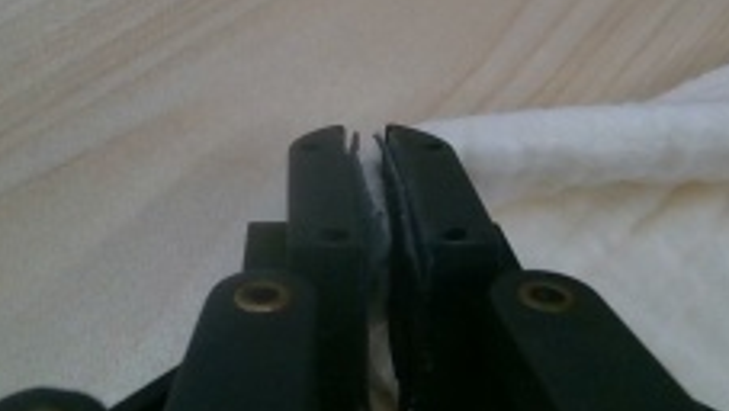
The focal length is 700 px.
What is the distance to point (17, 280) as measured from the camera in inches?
4.08

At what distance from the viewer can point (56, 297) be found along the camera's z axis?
104mm

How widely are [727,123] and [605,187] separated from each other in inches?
0.98

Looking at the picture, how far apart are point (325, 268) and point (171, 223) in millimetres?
46

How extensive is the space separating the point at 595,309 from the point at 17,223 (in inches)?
3.37

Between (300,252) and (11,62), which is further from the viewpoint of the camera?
(11,62)

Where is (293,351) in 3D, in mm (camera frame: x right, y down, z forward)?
(-7, 13, 64)

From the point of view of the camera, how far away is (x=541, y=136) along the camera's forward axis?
11.1 cm

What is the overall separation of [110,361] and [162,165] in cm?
3.3

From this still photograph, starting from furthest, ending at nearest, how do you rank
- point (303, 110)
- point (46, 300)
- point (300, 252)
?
point (303, 110)
point (46, 300)
point (300, 252)

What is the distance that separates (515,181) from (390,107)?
0.031m

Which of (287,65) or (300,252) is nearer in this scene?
(300,252)

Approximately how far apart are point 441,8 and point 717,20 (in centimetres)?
6.4

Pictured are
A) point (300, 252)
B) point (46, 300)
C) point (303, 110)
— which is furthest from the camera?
point (303, 110)

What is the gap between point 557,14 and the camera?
149mm

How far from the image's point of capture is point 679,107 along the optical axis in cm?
12.3

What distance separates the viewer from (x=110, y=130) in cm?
11.6

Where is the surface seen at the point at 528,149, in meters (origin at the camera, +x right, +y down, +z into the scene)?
(0.025, -0.009, 0.109)

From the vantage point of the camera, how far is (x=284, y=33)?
13.2 cm

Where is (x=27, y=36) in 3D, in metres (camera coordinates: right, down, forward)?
(-0.062, -0.031, 0.119)

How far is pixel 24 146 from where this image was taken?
112 millimetres

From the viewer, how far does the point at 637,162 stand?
0.115 m
